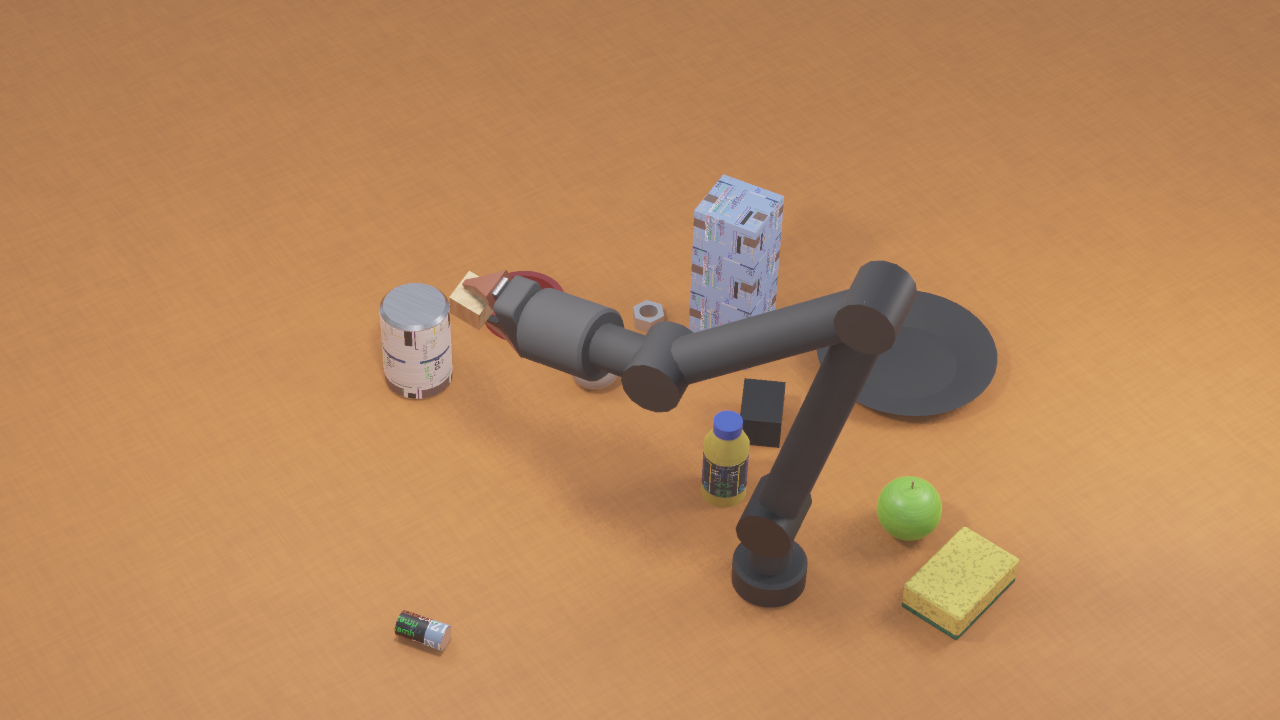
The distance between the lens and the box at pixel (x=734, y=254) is 259 cm.
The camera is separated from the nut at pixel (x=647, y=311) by 275 cm.
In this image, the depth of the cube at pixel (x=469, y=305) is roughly 235 cm.
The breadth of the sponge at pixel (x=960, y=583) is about 7 cm.
